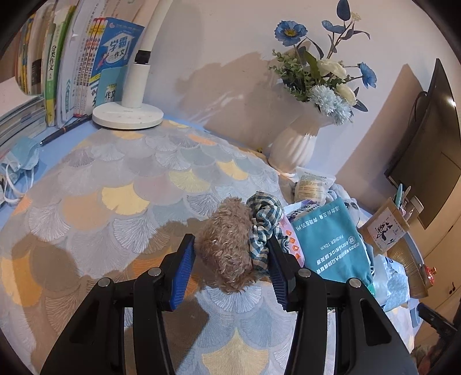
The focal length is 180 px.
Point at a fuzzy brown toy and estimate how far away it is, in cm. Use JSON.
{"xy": [227, 245], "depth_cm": 10.0}
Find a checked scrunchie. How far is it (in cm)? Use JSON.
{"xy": [264, 219], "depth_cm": 11.6}
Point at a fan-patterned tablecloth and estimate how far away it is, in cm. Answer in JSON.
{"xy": [121, 184], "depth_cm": 17.1}
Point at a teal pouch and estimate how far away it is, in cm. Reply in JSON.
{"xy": [331, 242], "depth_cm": 17.1}
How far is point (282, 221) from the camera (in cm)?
18.0
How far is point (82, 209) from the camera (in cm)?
12.7
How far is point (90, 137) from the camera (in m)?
0.20
